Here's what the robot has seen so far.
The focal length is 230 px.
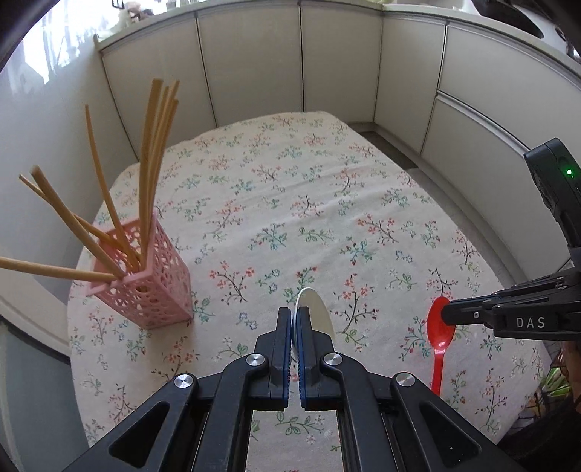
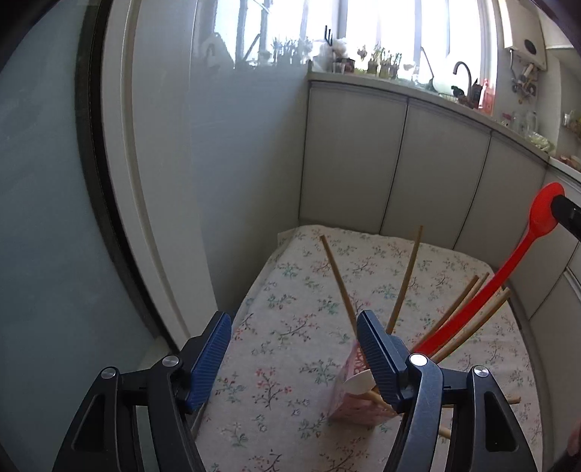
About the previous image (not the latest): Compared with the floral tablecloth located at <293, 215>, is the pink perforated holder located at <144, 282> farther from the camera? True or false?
false
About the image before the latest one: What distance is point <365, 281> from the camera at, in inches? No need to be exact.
It's roughly 10 inches from the lens.
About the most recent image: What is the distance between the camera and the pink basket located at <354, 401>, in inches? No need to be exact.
Close to 7 inches.
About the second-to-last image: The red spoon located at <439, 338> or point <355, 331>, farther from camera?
My answer is point <355, 331>.
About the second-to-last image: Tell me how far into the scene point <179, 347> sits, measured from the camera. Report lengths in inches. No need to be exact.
The camera is 8 inches from point <179, 347>.
